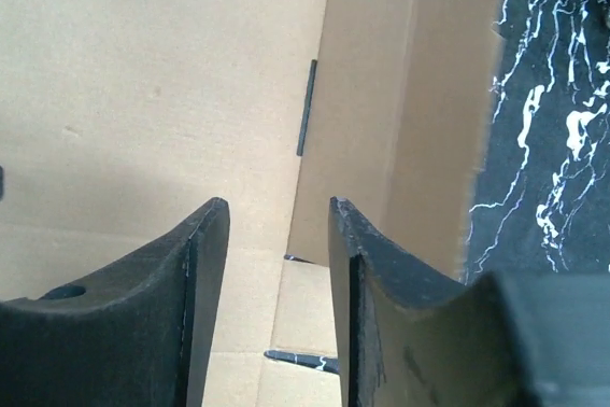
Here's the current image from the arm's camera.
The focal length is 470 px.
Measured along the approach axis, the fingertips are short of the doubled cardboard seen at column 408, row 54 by 0.11 m.
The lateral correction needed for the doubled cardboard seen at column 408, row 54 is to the right.
